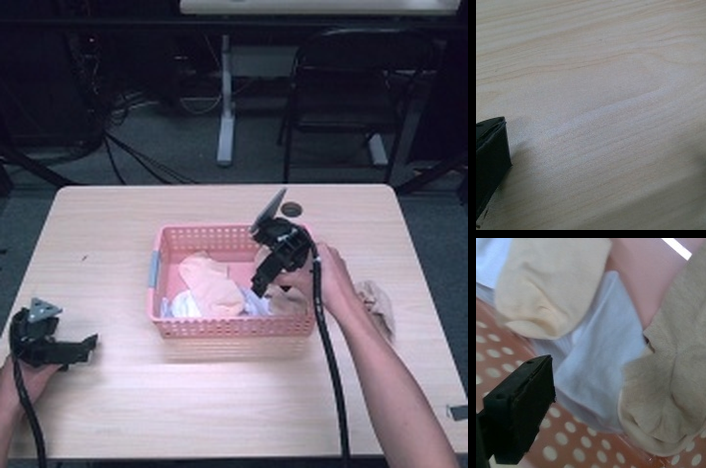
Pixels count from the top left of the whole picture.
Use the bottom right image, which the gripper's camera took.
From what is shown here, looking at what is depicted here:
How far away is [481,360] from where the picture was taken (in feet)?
0.479

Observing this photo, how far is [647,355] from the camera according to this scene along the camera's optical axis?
0.161 m

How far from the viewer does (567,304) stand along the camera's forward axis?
0.154 metres

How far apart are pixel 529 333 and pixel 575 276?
53 millimetres

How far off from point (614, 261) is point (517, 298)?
0.081 m

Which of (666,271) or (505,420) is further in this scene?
(666,271)

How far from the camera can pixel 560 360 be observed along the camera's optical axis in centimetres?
18.1

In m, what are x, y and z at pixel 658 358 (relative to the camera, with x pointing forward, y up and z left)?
(0.156, -0.004, -0.051)

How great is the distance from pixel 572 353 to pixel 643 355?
0.056 m

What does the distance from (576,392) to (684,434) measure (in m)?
0.087

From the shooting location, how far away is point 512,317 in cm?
17.0

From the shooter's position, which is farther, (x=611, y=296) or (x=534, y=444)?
(x=611, y=296)

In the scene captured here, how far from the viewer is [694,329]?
0.486 feet

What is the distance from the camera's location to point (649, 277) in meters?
0.166

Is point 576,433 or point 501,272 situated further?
point 501,272

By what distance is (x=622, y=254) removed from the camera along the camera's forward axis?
16.9 centimetres

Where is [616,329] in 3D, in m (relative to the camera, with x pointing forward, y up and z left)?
(0.160, 0.018, -0.020)
